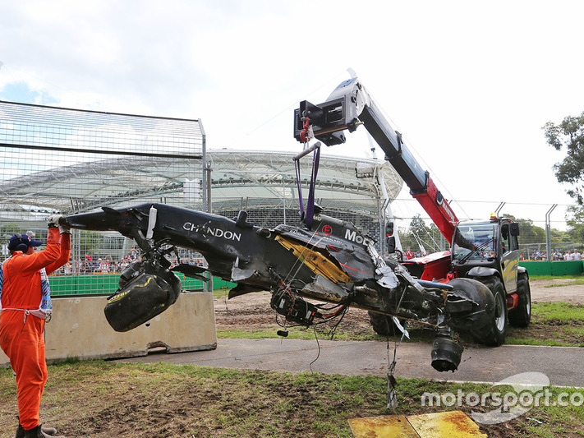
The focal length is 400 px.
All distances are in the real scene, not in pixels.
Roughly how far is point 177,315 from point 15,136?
14.6 feet

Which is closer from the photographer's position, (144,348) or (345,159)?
(144,348)

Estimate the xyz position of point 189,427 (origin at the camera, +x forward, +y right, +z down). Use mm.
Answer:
(3936, -1020, 2073)

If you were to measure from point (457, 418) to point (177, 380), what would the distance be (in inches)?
141

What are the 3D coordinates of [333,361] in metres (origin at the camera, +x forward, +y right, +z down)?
(6.44, 0.67, 2.30)

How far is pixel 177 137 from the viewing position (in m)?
8.08

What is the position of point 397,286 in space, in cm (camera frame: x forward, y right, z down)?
(429, 113, 73)

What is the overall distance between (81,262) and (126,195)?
1521mm

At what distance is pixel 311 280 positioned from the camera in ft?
12.9

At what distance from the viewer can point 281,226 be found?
4058 mm

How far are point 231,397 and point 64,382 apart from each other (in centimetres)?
256

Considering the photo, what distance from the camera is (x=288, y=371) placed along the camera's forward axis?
5.86 m

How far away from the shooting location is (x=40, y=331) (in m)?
4.09

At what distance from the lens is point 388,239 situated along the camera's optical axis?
25.5 feet

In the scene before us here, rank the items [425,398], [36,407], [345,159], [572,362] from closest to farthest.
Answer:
[36,407]
[425,398]
[572,362]
[345,159]

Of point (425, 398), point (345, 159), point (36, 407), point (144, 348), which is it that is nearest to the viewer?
point (36, 407)

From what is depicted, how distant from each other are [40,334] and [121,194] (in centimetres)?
411

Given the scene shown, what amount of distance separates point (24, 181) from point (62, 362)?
3361mm

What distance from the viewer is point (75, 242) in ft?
23.9

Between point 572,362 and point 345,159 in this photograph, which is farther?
point 345,159

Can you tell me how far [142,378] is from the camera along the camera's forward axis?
5.60 m

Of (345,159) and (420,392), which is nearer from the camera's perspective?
(420,392)

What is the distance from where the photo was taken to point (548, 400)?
438 cm
